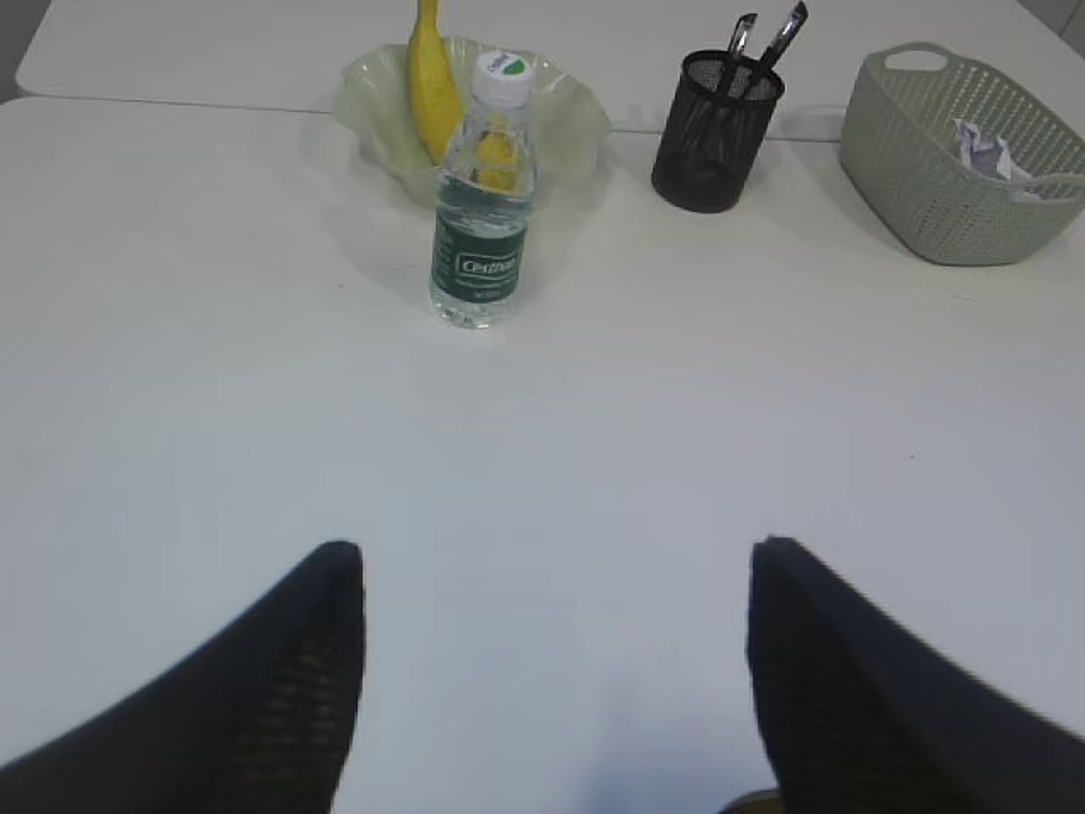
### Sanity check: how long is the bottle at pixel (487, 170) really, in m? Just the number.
0.18

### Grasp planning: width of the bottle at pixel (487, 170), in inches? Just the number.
2

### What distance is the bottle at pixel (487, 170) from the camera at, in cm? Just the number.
48

